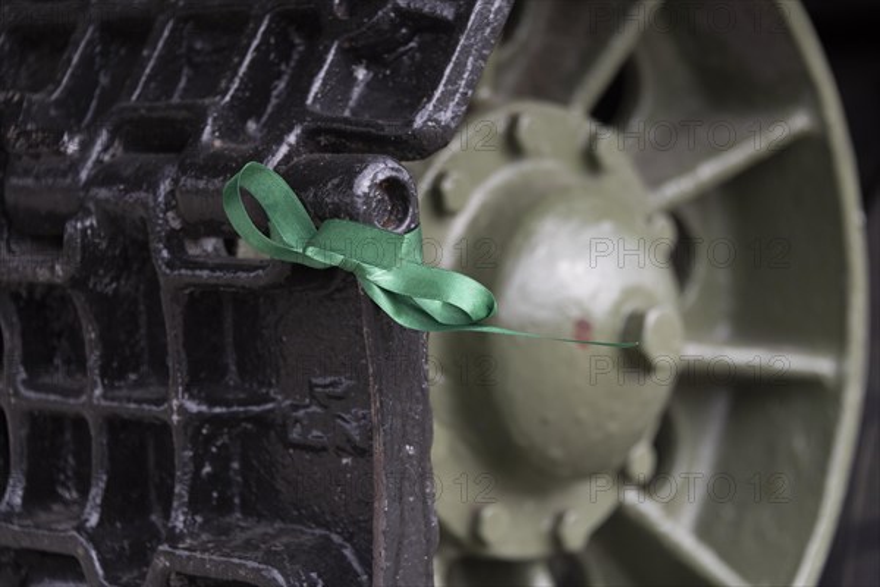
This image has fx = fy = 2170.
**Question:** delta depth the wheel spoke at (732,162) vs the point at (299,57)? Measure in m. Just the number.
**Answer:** 0.42

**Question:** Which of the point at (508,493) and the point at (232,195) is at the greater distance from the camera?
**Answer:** point at (508,493)

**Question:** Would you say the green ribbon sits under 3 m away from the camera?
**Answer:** Yes.

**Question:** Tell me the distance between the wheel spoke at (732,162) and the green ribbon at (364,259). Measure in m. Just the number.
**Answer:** 0.62

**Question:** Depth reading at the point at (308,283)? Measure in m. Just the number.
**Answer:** 1.26

